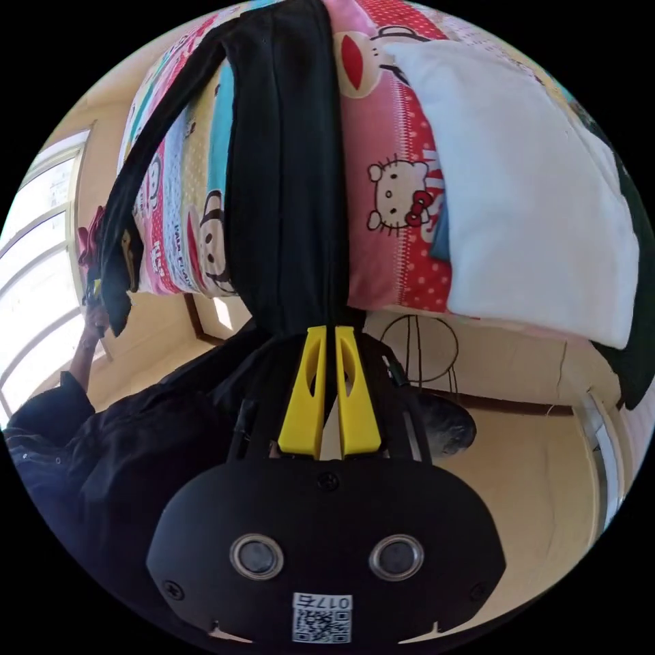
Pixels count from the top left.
Question: Do you think point 190,247 or point 458,389 is closer to the camera?
Answer: point 190,247

Question: Find the real distance, not the image one, between point 458,389 and point 187,189. Answer in millimeters.
Answer: 1512 millimeters

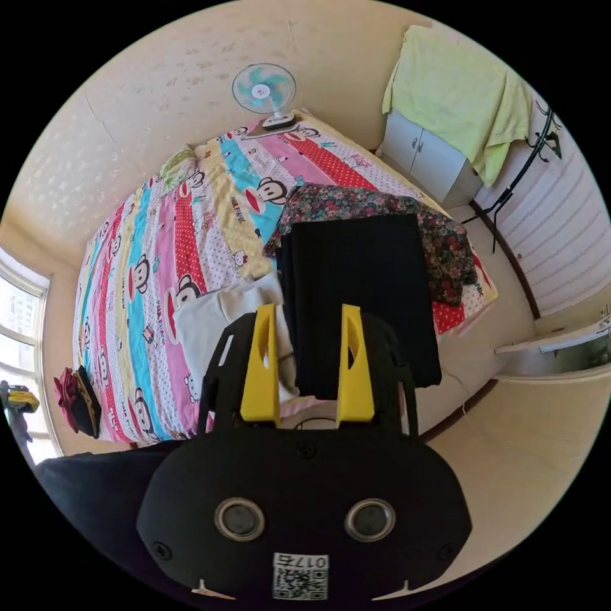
Question: Do you think point 256,158 or point 164,416 is closer to the camera?
Answer: point 164,416

Question: Find the real distance, not the image one, between point 249,226 and point 204,307. Answer in millimeters.
Answer: 317 millimeters

